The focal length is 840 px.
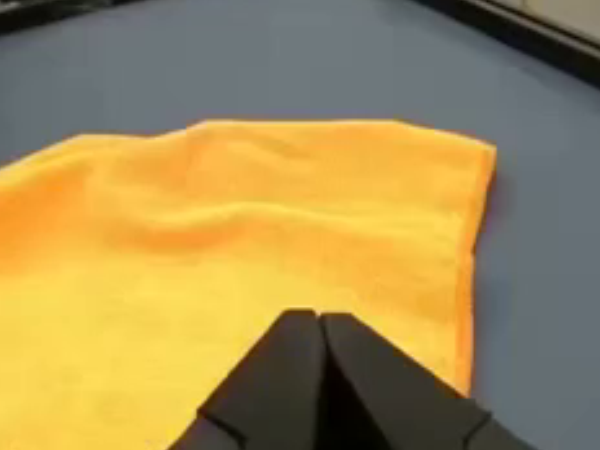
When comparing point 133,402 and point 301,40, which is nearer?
point 133,402

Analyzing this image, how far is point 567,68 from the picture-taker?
533 millimetres

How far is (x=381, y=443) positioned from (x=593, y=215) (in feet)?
1.179

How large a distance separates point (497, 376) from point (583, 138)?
0.626 feet

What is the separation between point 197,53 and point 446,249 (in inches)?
11.73

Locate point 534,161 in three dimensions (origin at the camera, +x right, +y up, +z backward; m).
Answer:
(0.122, 0.034, -0.451)

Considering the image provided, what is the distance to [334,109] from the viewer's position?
516mm

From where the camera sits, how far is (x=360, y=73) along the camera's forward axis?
1.833 ft

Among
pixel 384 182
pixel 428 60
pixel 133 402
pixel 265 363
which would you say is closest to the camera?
pixel 265 363

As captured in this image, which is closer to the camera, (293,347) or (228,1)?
(293,347)

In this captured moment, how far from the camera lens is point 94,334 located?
354mm

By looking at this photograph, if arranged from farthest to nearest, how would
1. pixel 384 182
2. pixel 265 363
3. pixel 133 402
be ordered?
pixel 384 182 > pixel 133 402 > pixel 265 363

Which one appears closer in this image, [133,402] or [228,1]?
[133,402]

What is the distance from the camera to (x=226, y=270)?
0.388 meters

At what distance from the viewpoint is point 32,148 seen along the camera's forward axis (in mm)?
504

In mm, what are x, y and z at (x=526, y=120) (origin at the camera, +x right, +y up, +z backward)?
(128, 60, -488)

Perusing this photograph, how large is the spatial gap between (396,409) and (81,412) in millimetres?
263

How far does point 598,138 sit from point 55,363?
0.308 metres

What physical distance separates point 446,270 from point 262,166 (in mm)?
117

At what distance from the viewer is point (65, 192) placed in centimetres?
42.9

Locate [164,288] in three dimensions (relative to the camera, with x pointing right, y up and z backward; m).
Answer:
(-0.062, -0.029, -0.379)

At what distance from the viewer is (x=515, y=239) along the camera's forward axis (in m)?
0.397

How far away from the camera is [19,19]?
690mm
